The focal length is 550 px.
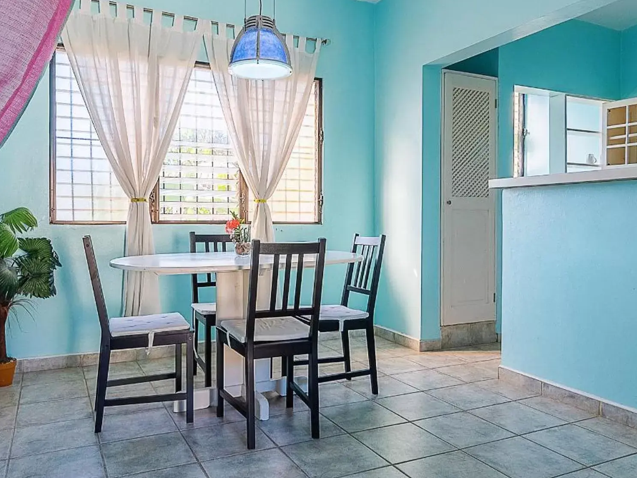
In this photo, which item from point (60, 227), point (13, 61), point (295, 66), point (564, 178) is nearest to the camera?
point (13, 61)

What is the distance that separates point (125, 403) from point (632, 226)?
2.59 metres

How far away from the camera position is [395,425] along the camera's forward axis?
108 inches

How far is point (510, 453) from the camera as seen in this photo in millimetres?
2446

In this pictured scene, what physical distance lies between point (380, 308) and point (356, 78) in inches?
80.8

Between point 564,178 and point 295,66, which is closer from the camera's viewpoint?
point 564,178

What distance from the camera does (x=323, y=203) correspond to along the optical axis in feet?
15.5

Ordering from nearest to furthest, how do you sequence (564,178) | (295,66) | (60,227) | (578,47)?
1. (564,178)
2. (60,227)
3. (295,66)
4. (578,47)

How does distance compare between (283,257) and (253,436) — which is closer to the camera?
(253,436)

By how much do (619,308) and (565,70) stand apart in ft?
10.5

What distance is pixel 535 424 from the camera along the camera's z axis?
9.18 feet

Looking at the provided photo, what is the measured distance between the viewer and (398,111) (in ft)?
15.2

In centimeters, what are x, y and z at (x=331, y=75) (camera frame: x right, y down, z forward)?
(10, -142, 474)

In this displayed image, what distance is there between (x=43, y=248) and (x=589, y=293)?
3.18 m

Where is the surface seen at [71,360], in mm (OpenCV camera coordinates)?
(-1743, 856, 3814)

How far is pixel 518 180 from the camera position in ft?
10.9

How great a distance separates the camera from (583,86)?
5353 mm

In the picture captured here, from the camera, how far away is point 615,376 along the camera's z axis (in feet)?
9.33

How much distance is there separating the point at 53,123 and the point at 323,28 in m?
2.33

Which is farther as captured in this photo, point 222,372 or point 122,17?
point 122,17

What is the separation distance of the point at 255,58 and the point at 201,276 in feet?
5.85

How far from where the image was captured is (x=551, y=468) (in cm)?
230

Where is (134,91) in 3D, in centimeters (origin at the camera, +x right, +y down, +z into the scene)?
(-131, -105, 383)
